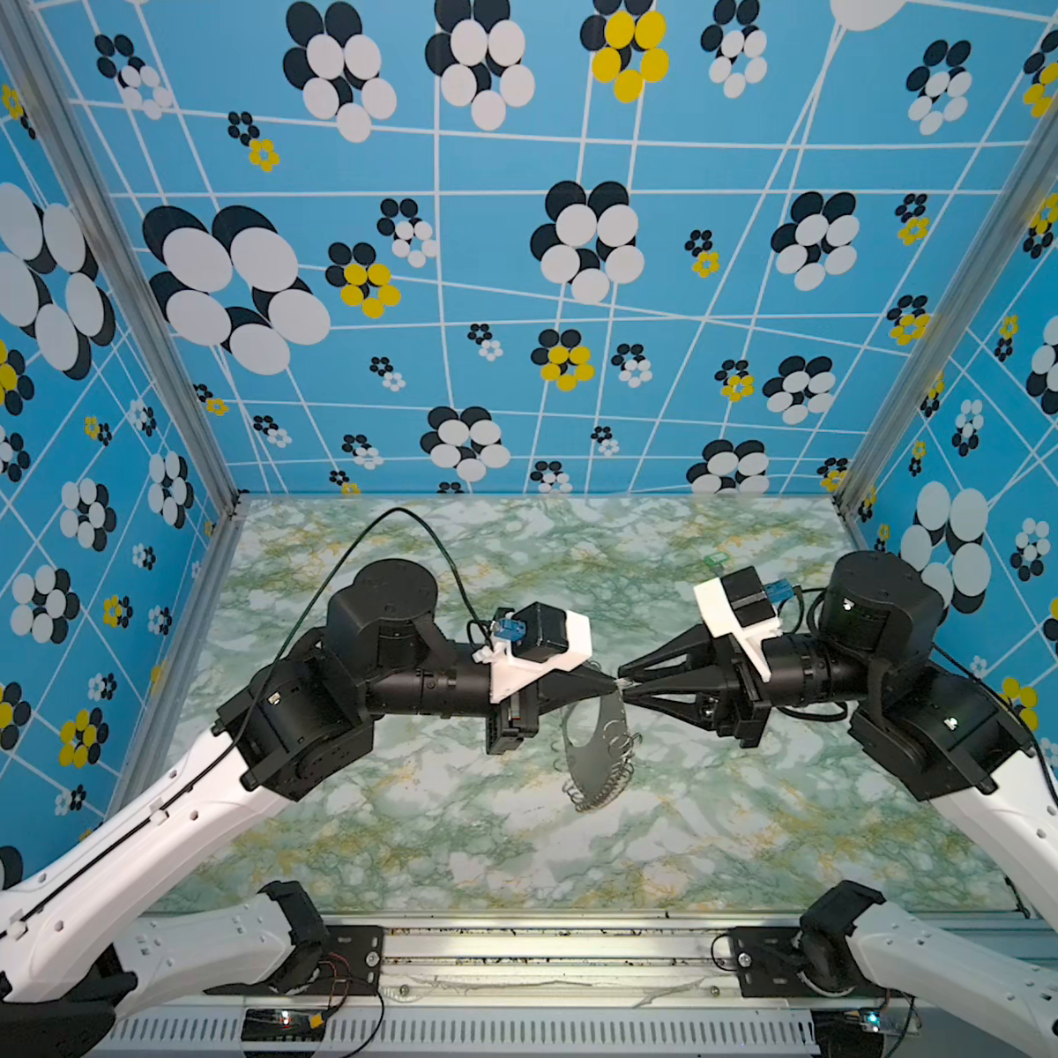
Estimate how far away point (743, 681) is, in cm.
49.4
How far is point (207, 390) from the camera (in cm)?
108.0
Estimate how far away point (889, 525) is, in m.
1.148
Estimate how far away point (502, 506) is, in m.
1.219
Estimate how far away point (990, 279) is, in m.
0.896
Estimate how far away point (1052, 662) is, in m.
0.806
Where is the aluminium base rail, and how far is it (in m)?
(643, 992), 0.733 m
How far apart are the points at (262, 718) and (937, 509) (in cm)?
104.5
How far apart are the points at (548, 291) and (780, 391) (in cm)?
43.2
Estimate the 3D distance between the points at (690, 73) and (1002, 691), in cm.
89.3
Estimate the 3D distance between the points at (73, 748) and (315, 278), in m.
0.718
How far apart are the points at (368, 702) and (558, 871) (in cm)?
48.3
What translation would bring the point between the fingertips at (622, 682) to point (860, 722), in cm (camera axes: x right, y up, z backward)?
16.4, -1.8, 5.6
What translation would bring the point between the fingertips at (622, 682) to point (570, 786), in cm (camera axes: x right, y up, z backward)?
-2.9, -12.8, -12.2
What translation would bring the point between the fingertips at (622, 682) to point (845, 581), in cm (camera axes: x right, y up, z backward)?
14.4, 8.6, 7.2
